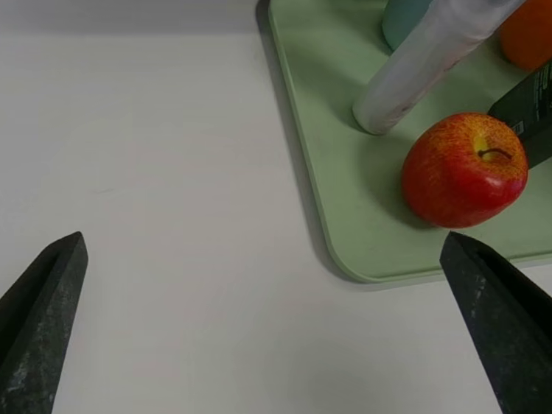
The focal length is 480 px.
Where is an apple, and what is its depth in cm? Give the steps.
Pixel: (464, 174)
Opposite edges: (433, 126), (493, 216)
Apparent span = sqrt((493 - 433)^2 + (216 - 126)^2) = 108 px
Physical span: about 7.4 cm
Depth = focal length * physical span / apparent span = 480 * 7.4 / 108 = 32.9 cm
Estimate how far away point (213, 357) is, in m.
0.305
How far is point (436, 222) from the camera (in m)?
0.350
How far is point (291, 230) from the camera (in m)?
0.346
